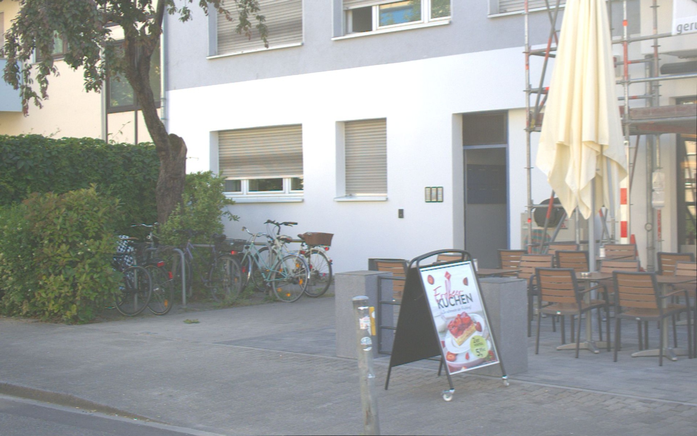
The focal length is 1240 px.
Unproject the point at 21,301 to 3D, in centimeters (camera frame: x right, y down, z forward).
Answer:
(-415, 111, 1594)

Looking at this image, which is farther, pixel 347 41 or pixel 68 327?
pixel 347 41

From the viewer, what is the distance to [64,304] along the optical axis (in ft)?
51.1

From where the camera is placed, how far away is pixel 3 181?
18087 millimetres

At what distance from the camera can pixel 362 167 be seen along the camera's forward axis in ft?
72.6

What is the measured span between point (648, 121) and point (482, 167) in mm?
6072

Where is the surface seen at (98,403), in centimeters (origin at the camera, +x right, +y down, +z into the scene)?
(-203, 155, 1020)

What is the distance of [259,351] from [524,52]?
8.44 m

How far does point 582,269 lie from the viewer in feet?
47.0

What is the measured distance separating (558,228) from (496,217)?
11.3 feet

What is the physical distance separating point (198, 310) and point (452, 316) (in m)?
7.52

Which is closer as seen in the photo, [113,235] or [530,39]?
[113,235]

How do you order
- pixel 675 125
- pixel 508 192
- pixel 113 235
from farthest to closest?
1. pixel 508 192
2. pixel 113 235
3. pixel 675 125

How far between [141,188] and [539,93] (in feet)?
21.1

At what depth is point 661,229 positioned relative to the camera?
1760 cm

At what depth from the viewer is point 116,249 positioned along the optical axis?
51.3 feet

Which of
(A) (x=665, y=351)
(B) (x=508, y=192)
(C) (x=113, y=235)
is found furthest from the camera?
(B) (x=508, y=192)

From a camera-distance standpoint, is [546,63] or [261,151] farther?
[261,151]

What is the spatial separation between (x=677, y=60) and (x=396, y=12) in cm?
717

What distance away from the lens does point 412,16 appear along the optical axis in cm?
2379

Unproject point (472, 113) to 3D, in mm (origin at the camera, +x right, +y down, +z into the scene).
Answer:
(2048, -1599, 20104)

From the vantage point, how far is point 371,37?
21622mm

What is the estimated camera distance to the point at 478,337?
1022cm
